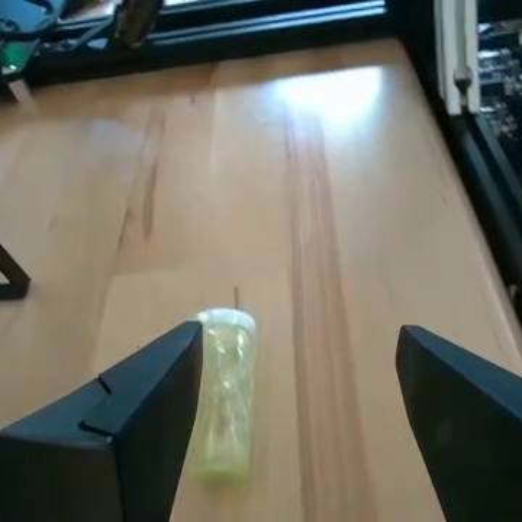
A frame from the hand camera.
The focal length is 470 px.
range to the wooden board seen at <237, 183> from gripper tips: 18 centimetres
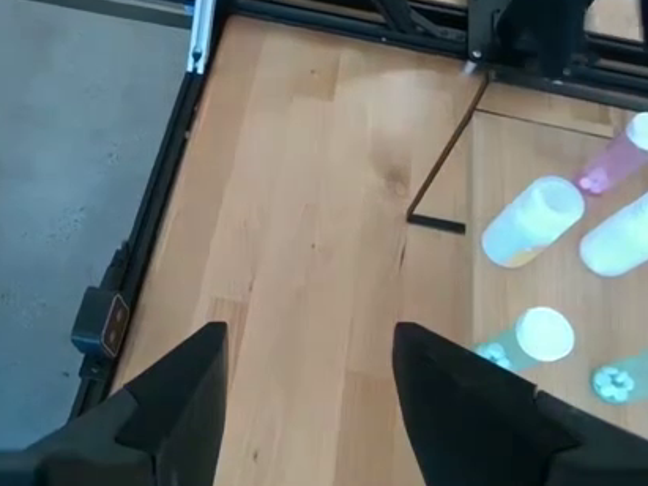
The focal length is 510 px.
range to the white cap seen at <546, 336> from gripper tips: 19 centimetres
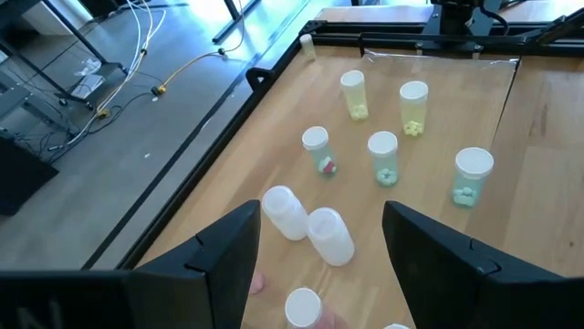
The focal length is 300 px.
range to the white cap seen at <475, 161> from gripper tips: 18 centimetres
